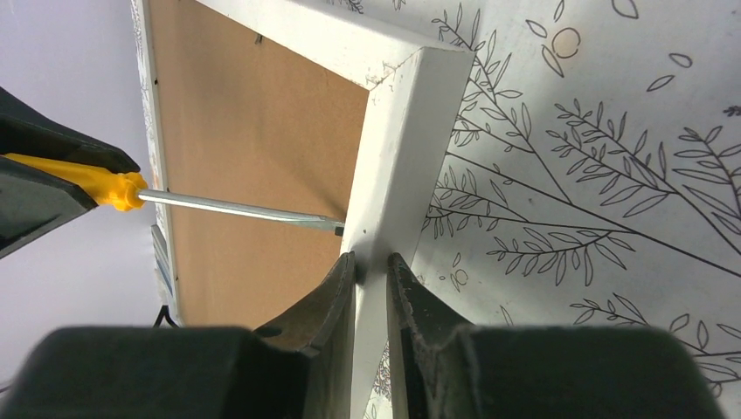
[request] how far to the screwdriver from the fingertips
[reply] My estimate: 0.107 metres.
